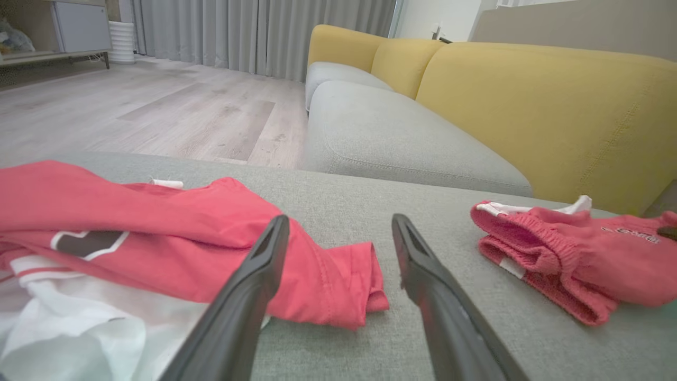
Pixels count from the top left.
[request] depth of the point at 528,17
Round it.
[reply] 46 inches
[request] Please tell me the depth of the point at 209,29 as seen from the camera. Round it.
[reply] 113 inches
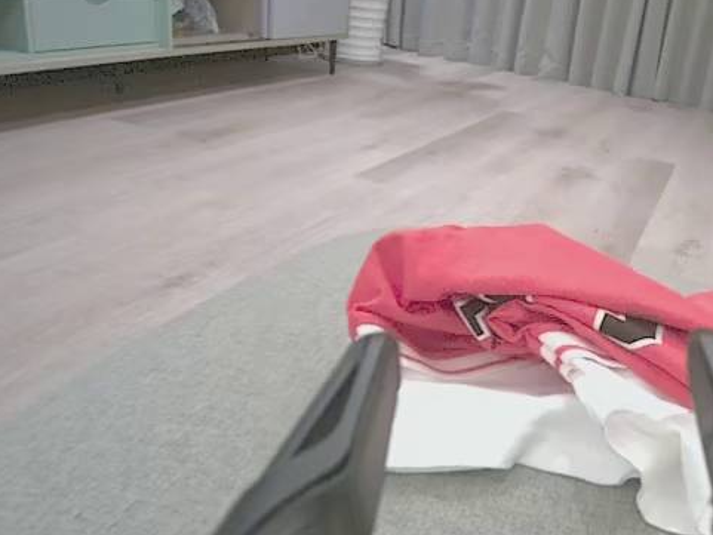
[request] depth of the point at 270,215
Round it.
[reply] 61 inches
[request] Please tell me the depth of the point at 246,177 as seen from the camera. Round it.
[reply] 70 inches
